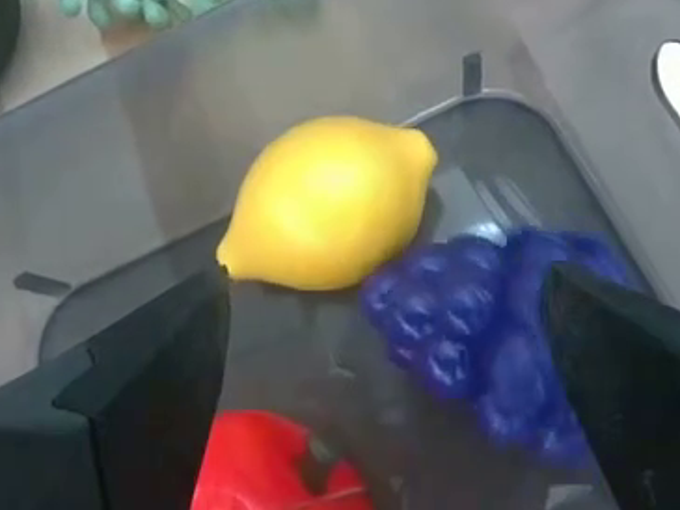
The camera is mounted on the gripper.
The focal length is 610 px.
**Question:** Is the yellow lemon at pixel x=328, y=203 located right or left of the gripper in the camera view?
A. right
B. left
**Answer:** B. left

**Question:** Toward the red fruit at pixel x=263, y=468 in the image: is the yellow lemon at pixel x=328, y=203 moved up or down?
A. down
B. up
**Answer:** A. down

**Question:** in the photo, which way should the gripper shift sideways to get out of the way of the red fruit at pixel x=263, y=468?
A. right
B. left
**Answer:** A. right

